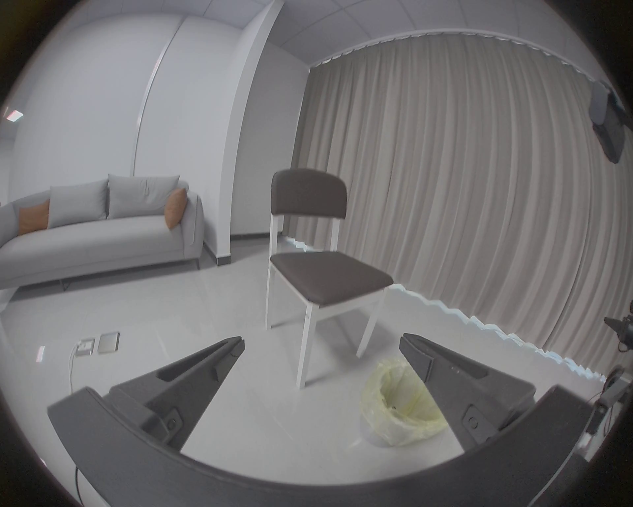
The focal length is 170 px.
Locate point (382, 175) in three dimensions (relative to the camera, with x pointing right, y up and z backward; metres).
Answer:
(0.652, 0.796, -1.554)

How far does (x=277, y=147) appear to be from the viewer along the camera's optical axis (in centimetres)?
214.6

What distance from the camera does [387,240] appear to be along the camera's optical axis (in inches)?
62.62

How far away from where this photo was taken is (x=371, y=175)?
166.4cm

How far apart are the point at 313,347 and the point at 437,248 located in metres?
1.293

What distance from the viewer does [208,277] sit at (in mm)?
1216

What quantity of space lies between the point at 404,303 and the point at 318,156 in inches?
77.98

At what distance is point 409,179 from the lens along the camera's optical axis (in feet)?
4.579

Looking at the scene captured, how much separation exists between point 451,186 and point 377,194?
27.60 inches

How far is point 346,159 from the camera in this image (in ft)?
5.818

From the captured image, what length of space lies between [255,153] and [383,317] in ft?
7.677

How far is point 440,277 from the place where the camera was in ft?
4.191

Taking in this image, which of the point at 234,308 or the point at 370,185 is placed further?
the point at 370,185

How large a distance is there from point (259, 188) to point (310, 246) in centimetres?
107.7

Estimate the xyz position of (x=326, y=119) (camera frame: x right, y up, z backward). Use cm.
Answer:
(11.5, 178.5, -188.1)

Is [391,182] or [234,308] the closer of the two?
[234,308]

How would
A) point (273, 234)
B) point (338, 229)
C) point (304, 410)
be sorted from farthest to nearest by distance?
point (338, 229)
point (273, 234)
point (304, 410)

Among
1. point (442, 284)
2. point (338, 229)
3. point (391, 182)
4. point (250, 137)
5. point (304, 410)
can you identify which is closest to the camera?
point (304, 410)

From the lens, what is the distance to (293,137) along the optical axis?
2249mm

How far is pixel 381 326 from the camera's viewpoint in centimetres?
100.0

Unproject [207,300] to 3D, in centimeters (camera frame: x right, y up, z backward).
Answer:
(-70.4, -29.2, -95.3)

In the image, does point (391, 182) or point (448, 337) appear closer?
point (448, 337)

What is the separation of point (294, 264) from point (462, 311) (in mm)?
1516
